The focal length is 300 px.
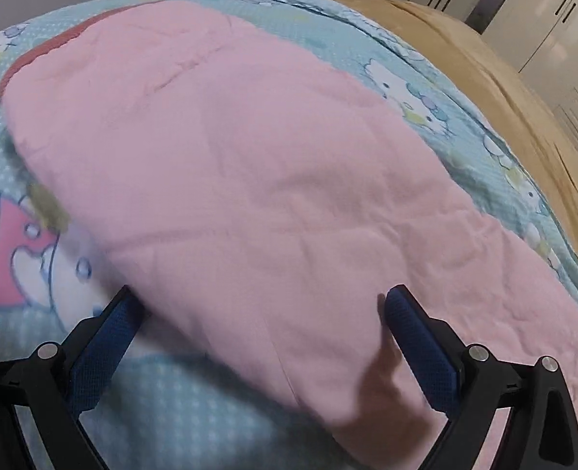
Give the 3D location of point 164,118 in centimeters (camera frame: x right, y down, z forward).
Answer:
(-4.7, -4.4, 10.0)

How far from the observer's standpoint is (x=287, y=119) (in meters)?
0.114

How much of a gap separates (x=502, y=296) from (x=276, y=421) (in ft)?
0.479

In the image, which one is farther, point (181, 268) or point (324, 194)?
point (324, 194)

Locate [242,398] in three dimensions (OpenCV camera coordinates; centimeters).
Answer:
(-1.6, 6.3, 10.1)

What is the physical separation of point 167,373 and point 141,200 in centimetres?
6.3

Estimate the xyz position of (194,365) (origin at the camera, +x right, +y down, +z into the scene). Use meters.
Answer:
(-0.034, 0.049, 0.100)

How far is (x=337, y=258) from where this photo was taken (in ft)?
0.356

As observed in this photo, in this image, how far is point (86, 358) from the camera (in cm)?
6.3

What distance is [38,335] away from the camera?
3.08 inches

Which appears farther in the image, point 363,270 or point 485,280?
point 485,280

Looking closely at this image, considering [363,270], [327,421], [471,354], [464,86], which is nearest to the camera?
[471,354]

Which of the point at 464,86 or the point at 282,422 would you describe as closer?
the point at 282,422

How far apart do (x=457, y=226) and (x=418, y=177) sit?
3.7 centimetres

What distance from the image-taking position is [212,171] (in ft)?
0.321

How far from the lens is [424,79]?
0.273 metres

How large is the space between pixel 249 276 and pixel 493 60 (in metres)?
1.077

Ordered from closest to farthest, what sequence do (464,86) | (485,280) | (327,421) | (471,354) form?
(471,354)
(327,421)
(485,280)
(464,86)

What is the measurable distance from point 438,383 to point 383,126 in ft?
0.381

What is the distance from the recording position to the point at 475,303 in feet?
0.452

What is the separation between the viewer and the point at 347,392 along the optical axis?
0.095 m

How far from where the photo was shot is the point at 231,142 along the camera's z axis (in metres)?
0.103

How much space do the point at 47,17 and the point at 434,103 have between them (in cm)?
38.7
